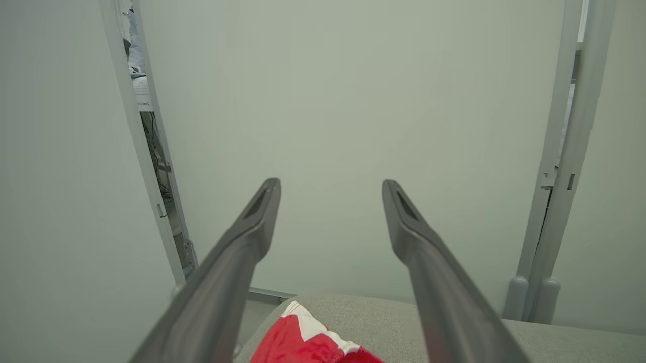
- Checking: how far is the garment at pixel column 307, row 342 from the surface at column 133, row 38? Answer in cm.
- They're about 83 cm apart.
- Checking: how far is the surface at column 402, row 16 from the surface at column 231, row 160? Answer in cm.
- They're about 54 cm apart.
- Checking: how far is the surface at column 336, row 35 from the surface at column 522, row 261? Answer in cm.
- They're about 66 cm apart.
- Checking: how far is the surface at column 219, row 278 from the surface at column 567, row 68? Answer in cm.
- They're about 64 cm apart.
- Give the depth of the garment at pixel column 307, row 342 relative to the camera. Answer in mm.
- About 269 mm from the camera.
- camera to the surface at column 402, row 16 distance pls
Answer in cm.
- It's about 48 cm away.
